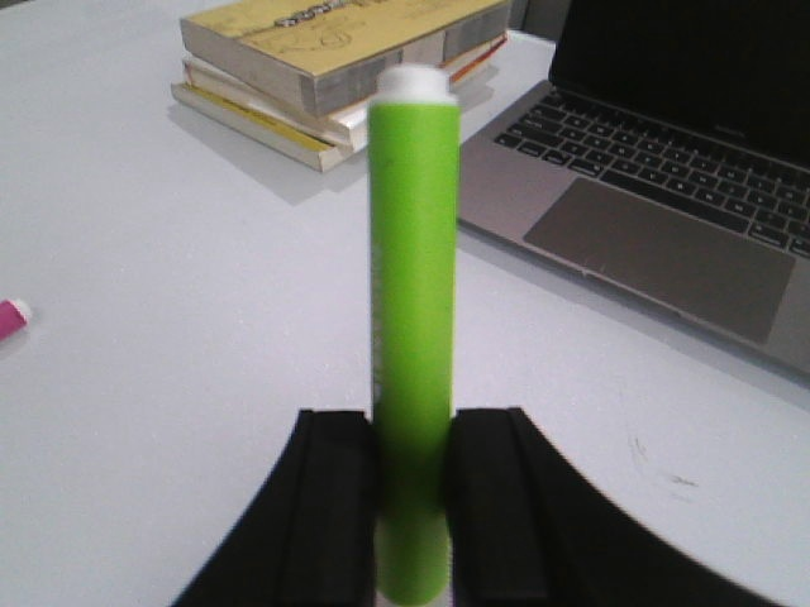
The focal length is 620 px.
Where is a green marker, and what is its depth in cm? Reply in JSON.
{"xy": [411, 113], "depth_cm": 8.7}
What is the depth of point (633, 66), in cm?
47.9
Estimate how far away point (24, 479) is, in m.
0.257
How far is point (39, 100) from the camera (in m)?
0.472
